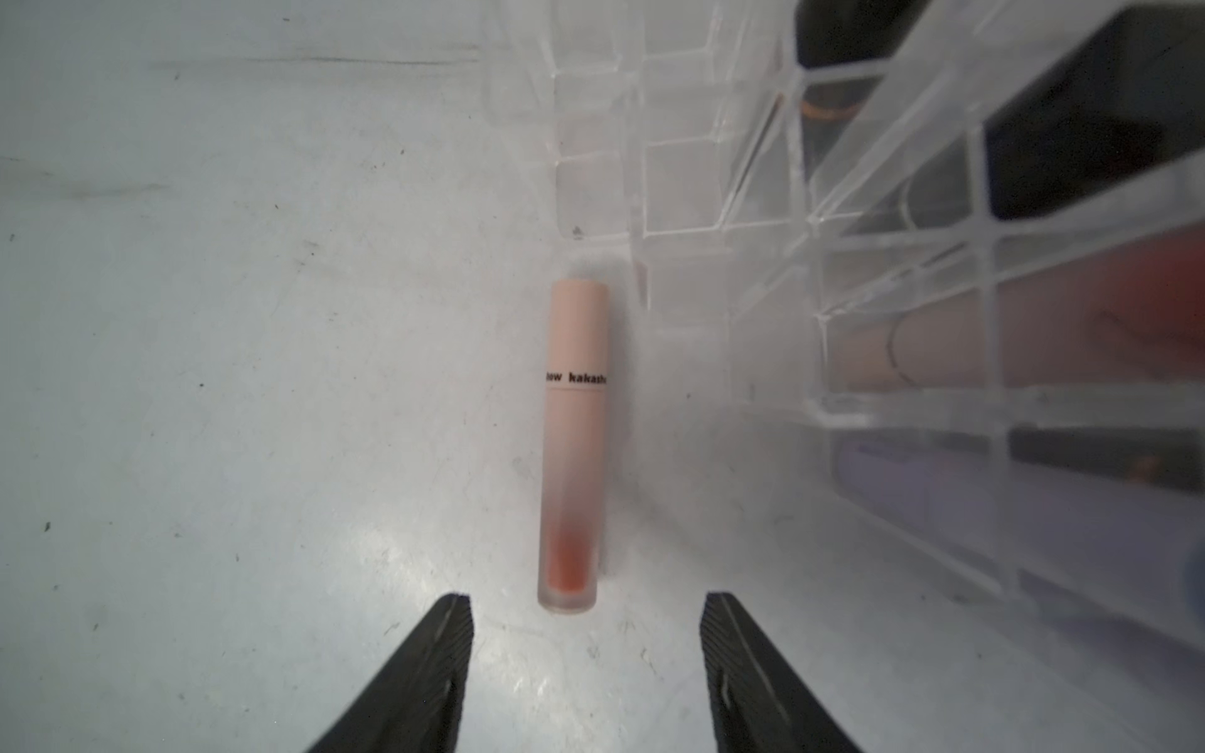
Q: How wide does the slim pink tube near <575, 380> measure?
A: 18 mm.
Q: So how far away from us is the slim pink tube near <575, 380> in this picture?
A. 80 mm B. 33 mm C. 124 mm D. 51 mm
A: C.
